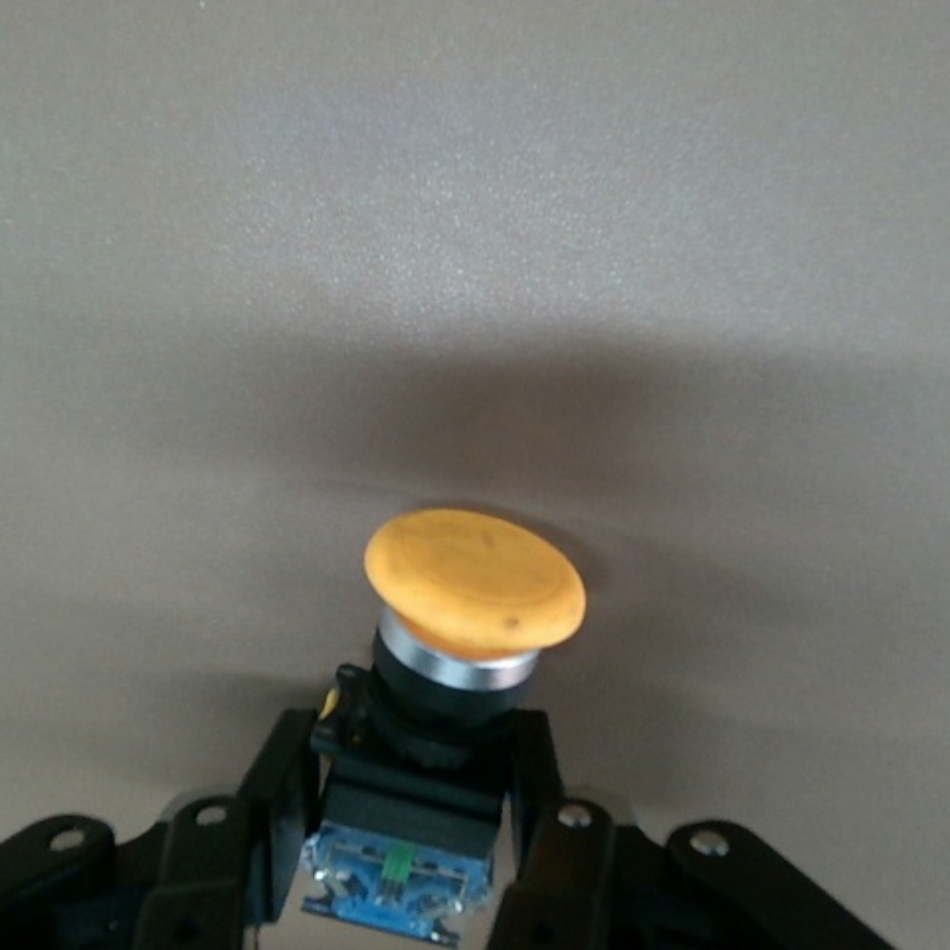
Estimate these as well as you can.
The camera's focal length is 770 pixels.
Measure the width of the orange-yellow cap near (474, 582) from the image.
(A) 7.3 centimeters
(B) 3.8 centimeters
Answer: (B)
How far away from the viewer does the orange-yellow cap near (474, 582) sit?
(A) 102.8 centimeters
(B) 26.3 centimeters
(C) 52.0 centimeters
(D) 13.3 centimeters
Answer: (D)
